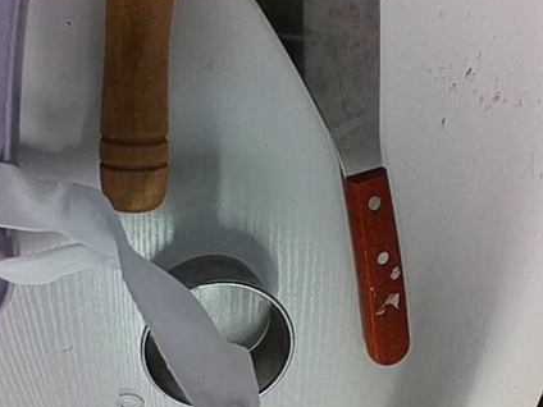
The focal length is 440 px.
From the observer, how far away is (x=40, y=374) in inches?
8.11

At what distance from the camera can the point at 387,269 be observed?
0.225 metres

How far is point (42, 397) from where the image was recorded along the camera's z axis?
21.0 centimetres

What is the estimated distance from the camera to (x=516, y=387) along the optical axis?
314 millimetres

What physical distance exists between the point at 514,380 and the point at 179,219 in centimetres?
30.2

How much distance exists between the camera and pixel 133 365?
21.9 centimetres

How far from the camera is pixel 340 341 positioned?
0.812 feet

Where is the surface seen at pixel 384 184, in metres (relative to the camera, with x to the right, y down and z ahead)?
(0.056, -0.009, 0.215)

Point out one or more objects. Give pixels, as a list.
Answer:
- metal ring cutter (287, 344)
- ragged white dough strip (40, 238)

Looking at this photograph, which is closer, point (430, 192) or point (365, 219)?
point (365, 219)

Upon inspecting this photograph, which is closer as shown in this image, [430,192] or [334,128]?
[334,128]

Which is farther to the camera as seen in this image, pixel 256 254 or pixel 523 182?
pixel 523 182

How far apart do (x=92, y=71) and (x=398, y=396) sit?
27.1 cm

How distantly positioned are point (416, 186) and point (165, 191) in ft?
0.442

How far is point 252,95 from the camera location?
199 millimetres

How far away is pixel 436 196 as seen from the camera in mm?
239

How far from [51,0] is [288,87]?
0.383 feet

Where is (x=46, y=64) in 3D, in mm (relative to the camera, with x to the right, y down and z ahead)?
(-98, -62, 171)
